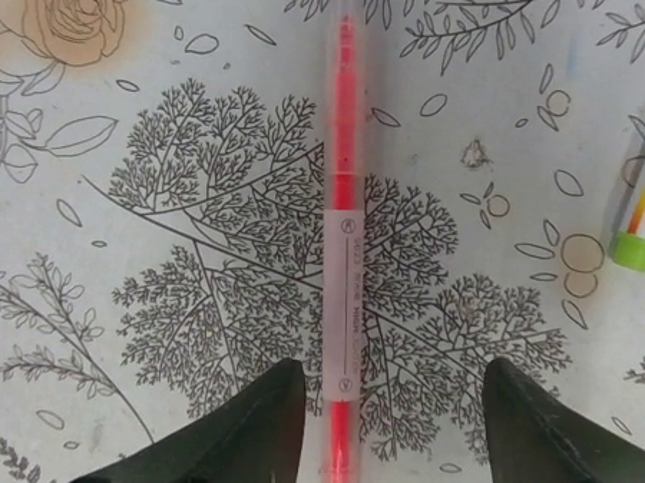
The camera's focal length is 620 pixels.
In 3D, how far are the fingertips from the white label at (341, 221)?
About 1.6 inches.
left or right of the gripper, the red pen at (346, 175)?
Left.
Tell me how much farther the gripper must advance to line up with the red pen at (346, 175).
About 1.6 inches.
